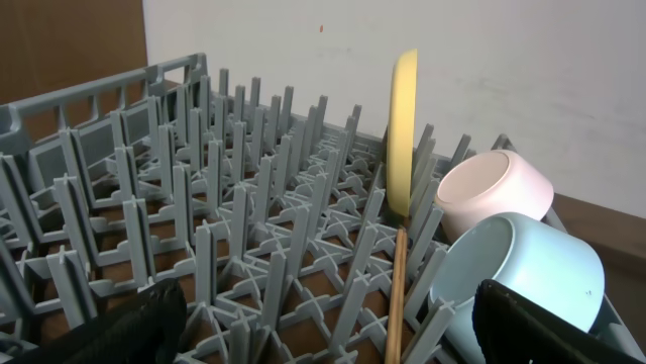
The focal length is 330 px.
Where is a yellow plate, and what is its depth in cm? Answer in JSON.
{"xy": [405, 72], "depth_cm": 28.9}
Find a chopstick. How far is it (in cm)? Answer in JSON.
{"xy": [394, 339], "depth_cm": 24.4}
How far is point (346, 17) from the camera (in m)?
0.54
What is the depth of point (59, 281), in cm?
18.0
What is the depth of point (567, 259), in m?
0.19
